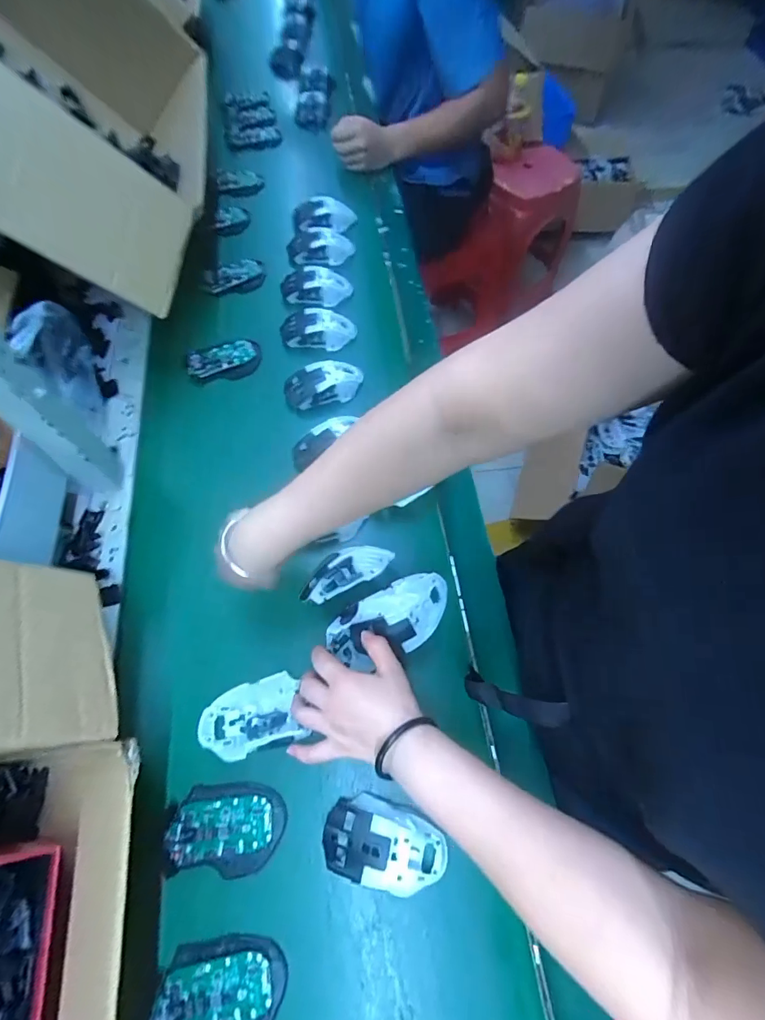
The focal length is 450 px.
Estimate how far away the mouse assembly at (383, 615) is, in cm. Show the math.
Endpoints: (329, 651), (447, 584)
Physical size: about 14.4 cm
Size in pixels = sqrt((447 - 329)^2 + (651 - 584)^2) = 136 px
Distance = focal length * physical size / size in pixels = 450 * 14.4 / 136 = 47.6 cm
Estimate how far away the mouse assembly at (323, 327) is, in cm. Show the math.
Endpoints: (281, 326), (357, 333)
Physical size: about 12.1 cm
Size in pixels = sqrt((357 - 281)^2 + (333 - 326)^2) = 76 px
Distance = focal length * physical size / size in pixels = 450 * 12.1 / 76 = 71.6 cm
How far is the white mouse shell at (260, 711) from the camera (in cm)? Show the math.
Endpoints: (197, 725), (297, 690)
Physical size: about 10.9 cm
Size in pixels = sqrt((297 - 197)^2 + (725 - 690)^2) = 106 px
Distance = focal length * physical size / size in pixels = 450 * 10.9 / 106 = 46.3 cm
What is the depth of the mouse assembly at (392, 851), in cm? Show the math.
Endpoints: (324, 825), (446, 868)
Physical size: about 12.2 cm
Size in pixels = sqrt((446 - 324)^2 + (868 - 825)^2) = 129 px
Distance = focal length * physical size / size in pixels = 450 * 12.2 / 129 = 42.6 cm
